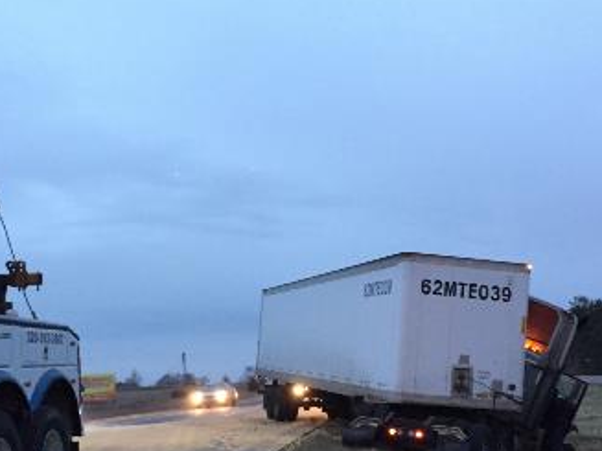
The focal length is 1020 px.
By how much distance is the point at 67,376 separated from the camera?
10.6m

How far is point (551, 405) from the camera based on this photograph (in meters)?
21.0

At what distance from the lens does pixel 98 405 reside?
129 ft

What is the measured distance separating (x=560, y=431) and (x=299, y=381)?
9.80 m

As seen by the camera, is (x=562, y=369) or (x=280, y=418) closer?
(x=562, y=369)

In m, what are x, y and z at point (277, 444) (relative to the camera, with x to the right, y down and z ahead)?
(-0.47, 4.35, 19.99)

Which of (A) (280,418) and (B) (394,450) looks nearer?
(B) (394,450)

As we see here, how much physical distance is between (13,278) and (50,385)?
4.36 ft

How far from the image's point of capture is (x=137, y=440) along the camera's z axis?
1994 cm

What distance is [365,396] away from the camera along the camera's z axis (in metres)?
21.3

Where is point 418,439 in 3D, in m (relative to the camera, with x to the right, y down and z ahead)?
(2.28, 4.14, 19.68)

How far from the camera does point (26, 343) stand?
947cm

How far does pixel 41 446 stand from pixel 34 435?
7.4 inches

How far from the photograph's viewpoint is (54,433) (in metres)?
10.1

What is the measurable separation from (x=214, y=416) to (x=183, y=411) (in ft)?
14.6

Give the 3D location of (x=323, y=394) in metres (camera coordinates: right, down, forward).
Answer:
(0.64, 4.93, 29.44)

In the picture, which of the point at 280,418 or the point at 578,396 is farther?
the point at 280,418

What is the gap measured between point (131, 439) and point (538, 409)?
8235 millimetres

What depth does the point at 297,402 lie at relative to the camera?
30579mm

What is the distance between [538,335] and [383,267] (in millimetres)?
3574

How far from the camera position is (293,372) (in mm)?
29940
